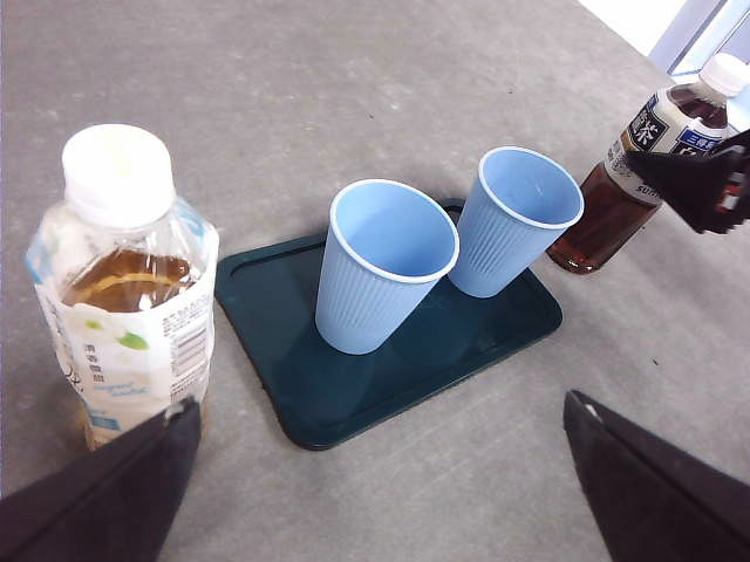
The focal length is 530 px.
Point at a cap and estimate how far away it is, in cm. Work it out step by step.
Location: (115, 164)
Opposite edges: (115, 124), (122, 227)
Size in the image = sqrt((122 - 115)^2 + (227 - 124)^2) = 103 px
True size ≈ 3.3 cm
Depth = focal length * true size / size in the image = 530 * 3.3 / 103 = 17.0 cm
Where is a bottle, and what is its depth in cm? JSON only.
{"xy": [121, 256], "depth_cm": 17.7}
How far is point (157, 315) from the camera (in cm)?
18.6
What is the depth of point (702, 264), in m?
0.59
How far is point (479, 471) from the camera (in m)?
0.37
